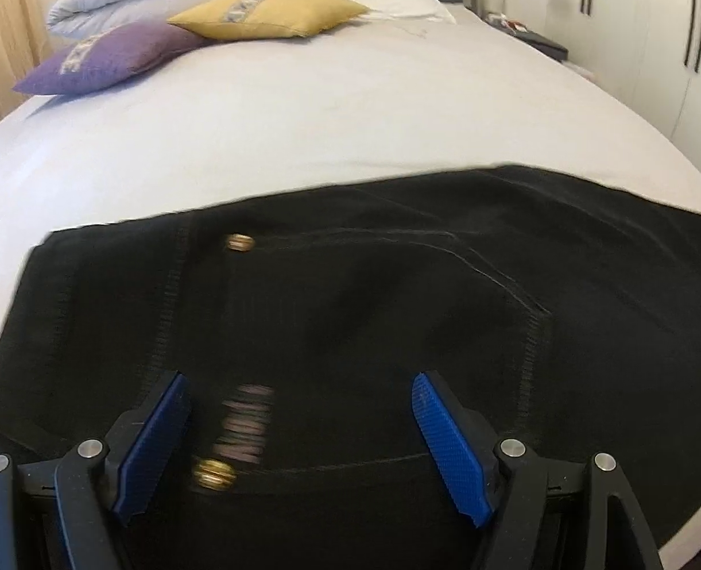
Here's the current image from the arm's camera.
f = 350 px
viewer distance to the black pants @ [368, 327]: 15.0 centimeters
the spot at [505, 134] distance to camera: 33.9 centimeters
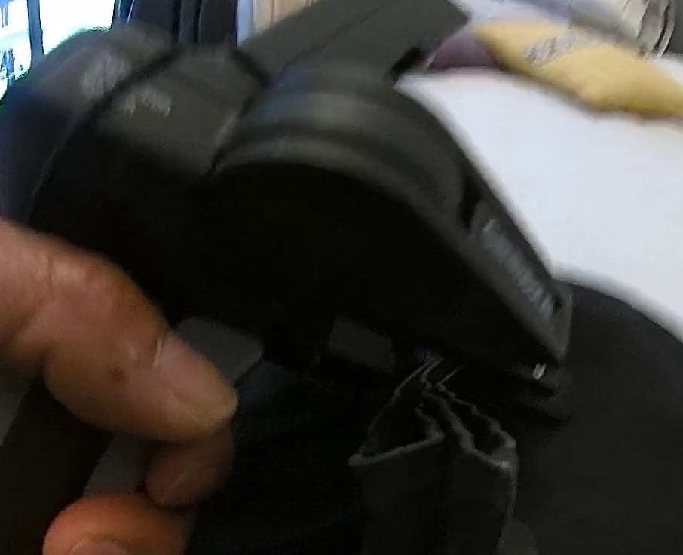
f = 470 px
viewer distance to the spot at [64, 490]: 6.8 centimeters
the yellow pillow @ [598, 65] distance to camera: 70.3 centimeters
